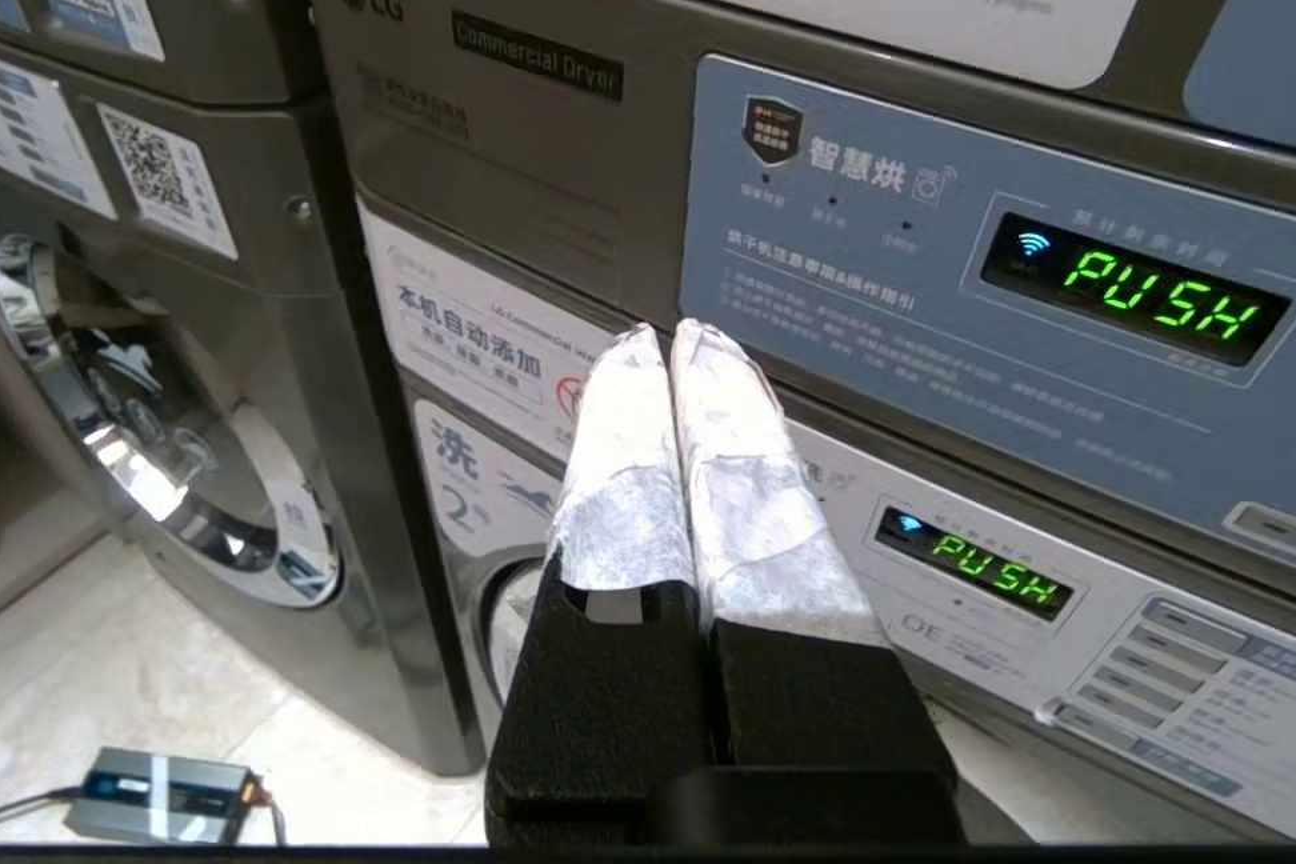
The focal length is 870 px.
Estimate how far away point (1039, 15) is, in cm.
20.2
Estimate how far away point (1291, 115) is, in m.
0.186
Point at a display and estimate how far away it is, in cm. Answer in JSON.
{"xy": [1158, 299], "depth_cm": 22.6}
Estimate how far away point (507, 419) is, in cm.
45.9
